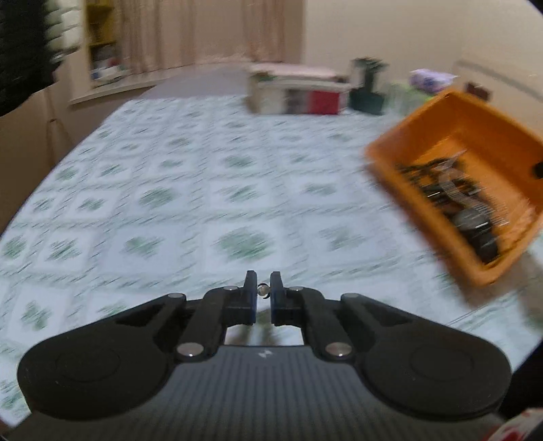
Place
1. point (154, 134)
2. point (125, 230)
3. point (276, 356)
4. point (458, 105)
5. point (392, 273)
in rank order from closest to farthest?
point (276, 356) < point (392, 273) < point (125, 230) < point (458, 105) < point (154, 134)

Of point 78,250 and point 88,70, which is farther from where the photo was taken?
point 88,70

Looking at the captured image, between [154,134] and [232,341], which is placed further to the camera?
[154,134]

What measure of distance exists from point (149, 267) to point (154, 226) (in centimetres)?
5.7

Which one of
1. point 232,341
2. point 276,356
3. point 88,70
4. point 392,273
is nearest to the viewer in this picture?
point 276,356

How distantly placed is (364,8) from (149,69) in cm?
165.3

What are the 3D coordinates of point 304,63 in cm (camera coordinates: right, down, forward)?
(22.5, -86.7, 124.5)

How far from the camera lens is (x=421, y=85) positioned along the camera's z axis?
600 mm

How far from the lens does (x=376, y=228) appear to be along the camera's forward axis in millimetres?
256

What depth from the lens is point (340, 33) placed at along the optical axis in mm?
1128

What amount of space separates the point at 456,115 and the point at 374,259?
0.300m

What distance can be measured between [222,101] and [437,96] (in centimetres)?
53.4

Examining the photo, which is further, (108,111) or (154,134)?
(108,111)

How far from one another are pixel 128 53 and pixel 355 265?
2.262 meters

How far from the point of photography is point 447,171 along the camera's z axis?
277mm

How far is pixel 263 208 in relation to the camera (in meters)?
0.276

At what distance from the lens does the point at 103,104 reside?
1208 millimetres

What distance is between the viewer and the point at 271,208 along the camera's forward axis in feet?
0.908

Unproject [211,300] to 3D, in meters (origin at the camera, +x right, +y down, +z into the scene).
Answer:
(-0.020, 0.032, 0.090)

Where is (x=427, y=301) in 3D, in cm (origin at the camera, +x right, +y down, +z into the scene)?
(14.4, 7.6, 18.2)

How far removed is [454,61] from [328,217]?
6.500 ft

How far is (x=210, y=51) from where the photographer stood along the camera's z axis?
5.603ft

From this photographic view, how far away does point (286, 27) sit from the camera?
58.51 inches
